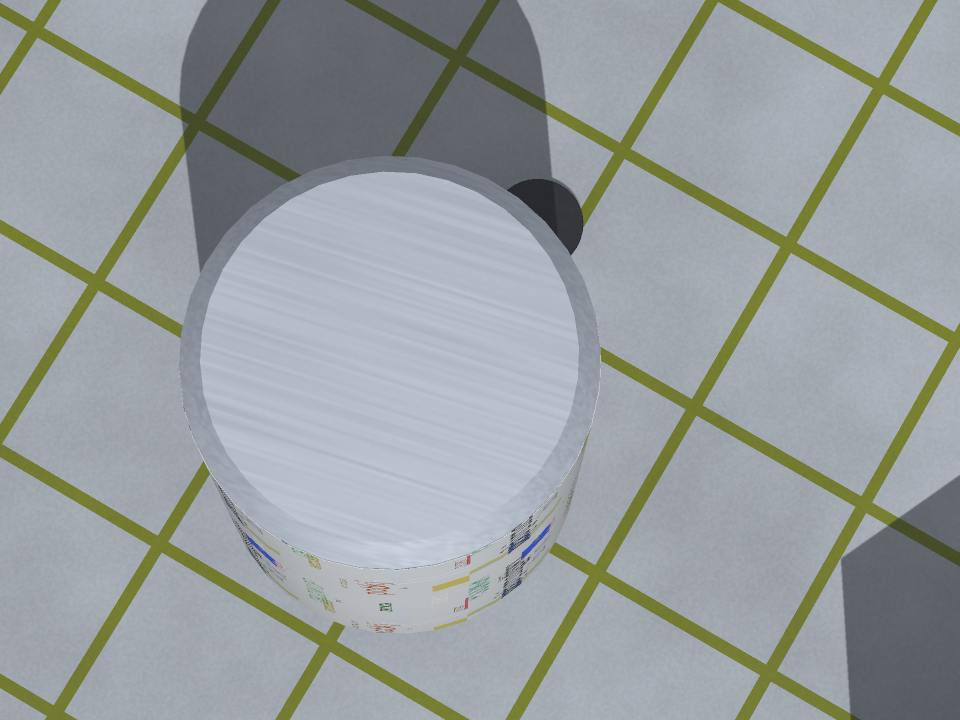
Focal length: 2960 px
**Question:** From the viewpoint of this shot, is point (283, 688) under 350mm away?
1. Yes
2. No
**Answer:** 2

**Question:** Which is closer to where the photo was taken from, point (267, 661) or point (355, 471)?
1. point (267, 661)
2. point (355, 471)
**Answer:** 2

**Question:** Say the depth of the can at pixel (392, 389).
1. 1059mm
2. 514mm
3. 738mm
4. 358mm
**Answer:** 2

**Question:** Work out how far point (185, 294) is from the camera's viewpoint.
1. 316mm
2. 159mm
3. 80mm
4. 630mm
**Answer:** 4

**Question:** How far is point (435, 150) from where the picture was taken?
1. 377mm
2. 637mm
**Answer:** 2

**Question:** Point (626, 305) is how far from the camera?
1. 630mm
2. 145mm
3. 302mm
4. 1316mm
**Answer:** 1

